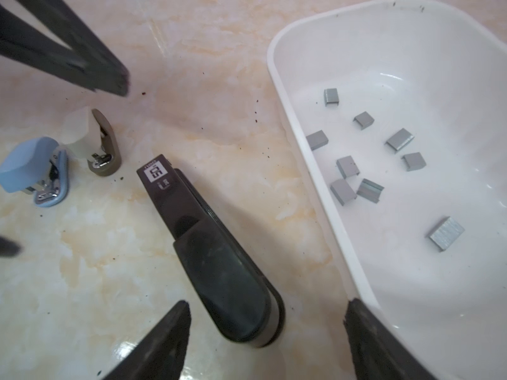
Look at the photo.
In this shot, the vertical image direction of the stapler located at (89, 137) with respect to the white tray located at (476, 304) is up.
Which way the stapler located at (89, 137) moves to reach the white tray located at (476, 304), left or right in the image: right.
